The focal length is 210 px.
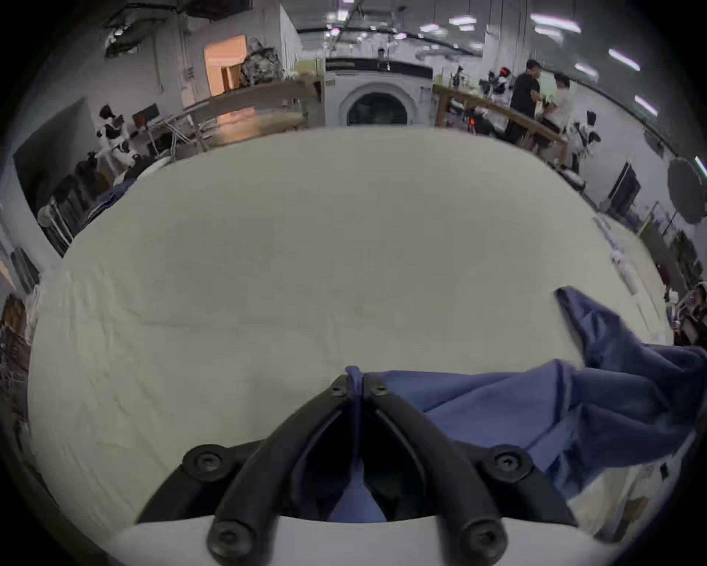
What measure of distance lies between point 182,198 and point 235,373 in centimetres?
38.1

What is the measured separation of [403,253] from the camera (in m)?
0.234

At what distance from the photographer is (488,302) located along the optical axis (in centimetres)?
20.5

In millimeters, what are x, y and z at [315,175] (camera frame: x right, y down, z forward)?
(-68, -191, 336)

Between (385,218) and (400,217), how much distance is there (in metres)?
0.021

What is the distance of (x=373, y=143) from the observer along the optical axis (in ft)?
1.478

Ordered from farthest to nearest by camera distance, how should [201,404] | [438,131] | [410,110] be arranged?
[410,110], [438,131], [201,404]

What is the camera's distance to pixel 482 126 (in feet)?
8.416

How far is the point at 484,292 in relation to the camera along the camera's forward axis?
211 millimetres

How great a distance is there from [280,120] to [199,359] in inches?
61.81

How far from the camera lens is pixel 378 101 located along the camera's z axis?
86.7cm

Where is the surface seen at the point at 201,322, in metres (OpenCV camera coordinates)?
(-0.156, 0.040, 0.176)

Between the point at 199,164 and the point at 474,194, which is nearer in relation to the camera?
the point at 474,194

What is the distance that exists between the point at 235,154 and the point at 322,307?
20.64 inches

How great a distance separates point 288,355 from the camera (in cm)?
17.4

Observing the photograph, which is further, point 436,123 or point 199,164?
point 436,123

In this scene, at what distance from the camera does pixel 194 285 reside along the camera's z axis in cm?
19.8

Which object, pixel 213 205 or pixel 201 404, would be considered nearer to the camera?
pixel 201 404

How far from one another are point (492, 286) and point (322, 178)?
309 mm

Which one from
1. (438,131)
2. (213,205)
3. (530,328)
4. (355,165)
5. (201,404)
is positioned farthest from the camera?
(438,131)

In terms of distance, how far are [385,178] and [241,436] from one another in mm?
403

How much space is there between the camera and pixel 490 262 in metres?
0.233

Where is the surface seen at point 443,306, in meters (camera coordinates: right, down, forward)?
(0.091, 0.023, 0.201)
